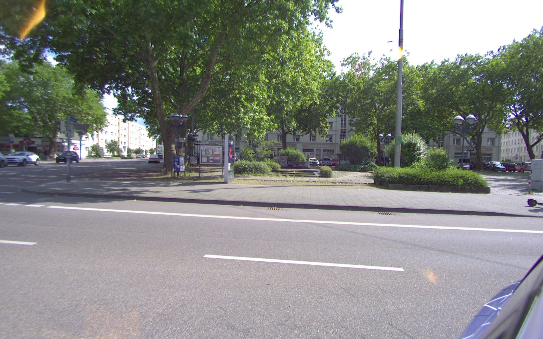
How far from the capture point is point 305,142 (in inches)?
2613

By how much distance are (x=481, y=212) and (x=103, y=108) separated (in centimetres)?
6469

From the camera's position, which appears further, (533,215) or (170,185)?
(170,185)

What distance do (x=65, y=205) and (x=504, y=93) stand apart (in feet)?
160

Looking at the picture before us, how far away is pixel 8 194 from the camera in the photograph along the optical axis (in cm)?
1024

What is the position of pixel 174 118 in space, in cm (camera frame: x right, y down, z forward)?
(-566, -277, 1694)

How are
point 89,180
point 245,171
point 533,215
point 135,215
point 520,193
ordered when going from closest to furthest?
point 135,215 < point 533,215 < point 520,193 < point 89,180 < point 245,171

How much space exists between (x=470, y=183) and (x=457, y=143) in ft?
195

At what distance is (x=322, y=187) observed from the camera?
13.3 m

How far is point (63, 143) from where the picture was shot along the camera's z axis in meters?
57.4

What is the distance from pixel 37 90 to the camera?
1871 inches

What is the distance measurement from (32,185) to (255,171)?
12.3 meters

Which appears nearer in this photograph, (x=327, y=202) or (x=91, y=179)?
(x=327, y=202)

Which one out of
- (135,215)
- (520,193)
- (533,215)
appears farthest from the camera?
(520,193)

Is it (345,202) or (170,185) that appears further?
(170,185)

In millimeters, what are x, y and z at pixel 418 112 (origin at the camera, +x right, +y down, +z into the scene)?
(20625, -7081, 38533)

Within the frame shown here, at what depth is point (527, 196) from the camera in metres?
11.9

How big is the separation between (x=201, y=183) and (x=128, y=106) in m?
29.5

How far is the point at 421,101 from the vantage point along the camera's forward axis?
36700mm

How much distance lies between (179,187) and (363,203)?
7.71m

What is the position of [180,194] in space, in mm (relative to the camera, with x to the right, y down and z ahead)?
(-3310, 1020, 10559)

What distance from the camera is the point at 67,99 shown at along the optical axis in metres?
49.0

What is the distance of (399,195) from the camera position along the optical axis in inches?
437
